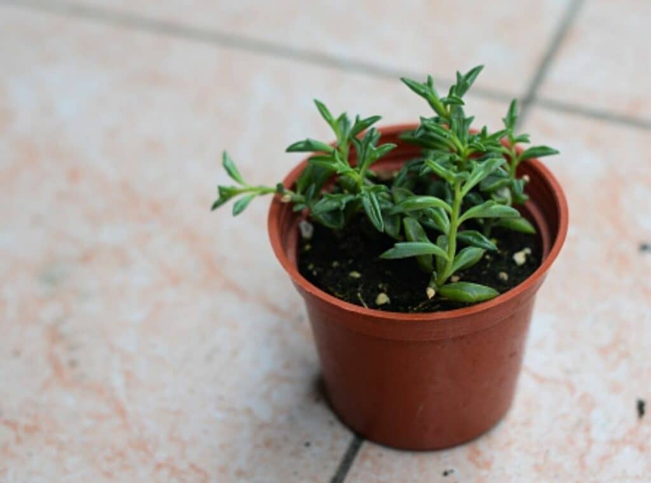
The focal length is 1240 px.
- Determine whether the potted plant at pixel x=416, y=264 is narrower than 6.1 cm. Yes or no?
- No
